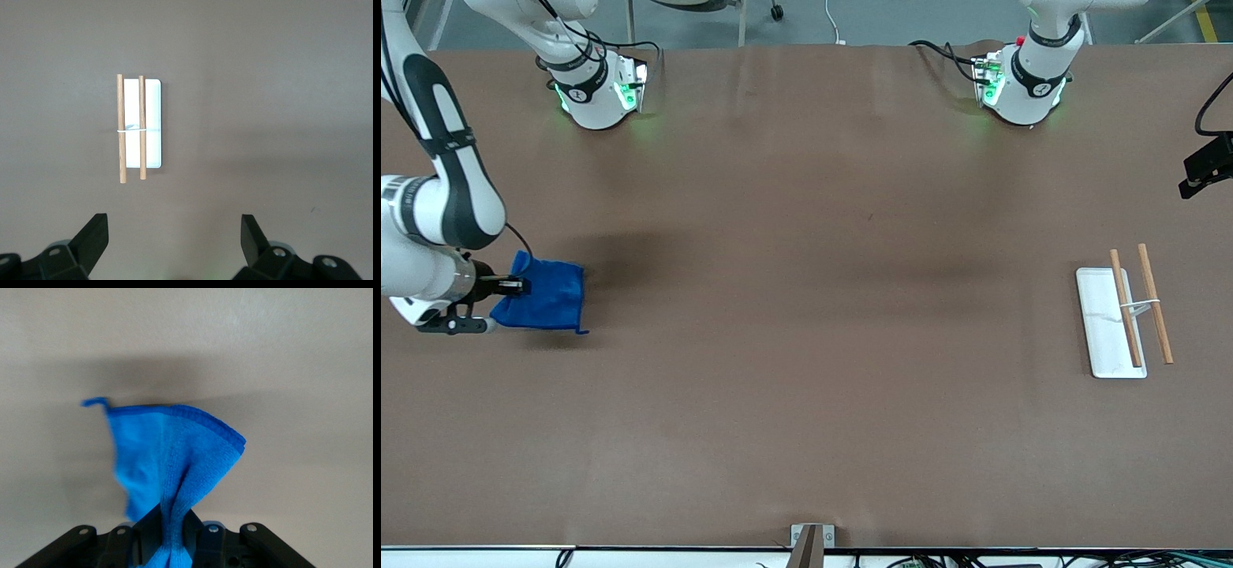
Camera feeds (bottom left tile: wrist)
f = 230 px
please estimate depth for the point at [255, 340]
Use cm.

Its depth is about 21.0 centimetres.

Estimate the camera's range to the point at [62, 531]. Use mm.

The point at [62, 531] sits about 292 millimetres away.

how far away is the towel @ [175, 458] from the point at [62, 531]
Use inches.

Estimated: 9.9 inches.

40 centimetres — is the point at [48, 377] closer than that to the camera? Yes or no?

Yes.

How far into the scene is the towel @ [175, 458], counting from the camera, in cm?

Its depth is about 13.5 centimetres.

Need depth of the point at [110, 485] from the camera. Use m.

Around 0.266 metres.

